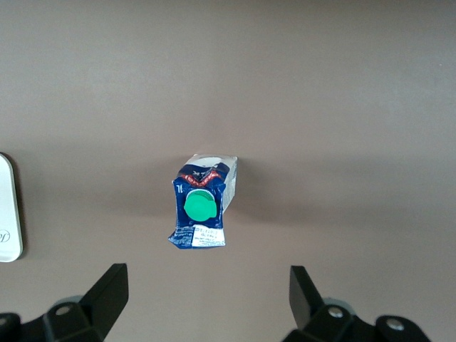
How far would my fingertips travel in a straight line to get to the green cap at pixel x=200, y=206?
12.8 centimeters
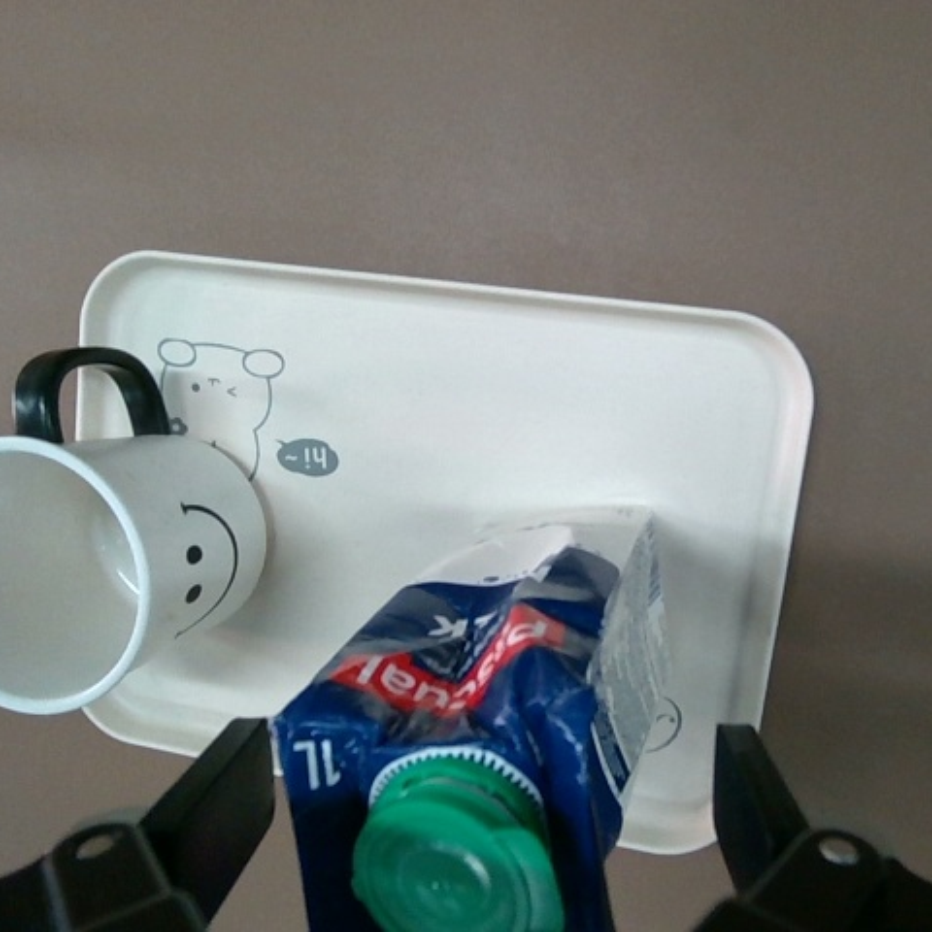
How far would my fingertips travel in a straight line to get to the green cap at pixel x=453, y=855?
5.4 centimeters
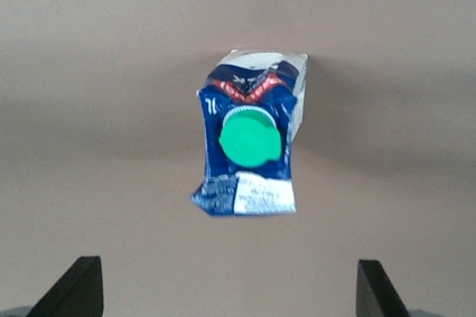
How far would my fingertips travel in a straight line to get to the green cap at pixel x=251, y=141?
8.9 centimeters
